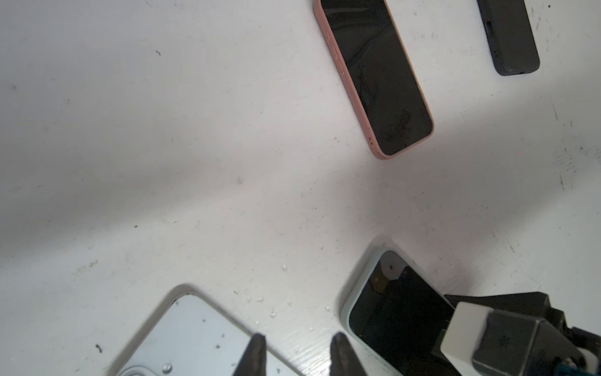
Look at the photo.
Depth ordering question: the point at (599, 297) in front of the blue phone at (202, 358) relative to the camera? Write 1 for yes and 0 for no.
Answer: 0
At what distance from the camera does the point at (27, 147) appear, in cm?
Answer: 16.5
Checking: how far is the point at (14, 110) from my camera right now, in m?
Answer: 0.165
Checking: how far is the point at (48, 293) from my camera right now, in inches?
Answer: 6.4
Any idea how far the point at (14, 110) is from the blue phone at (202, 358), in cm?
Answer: 18.1
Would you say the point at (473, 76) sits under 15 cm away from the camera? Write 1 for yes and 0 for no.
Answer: 0
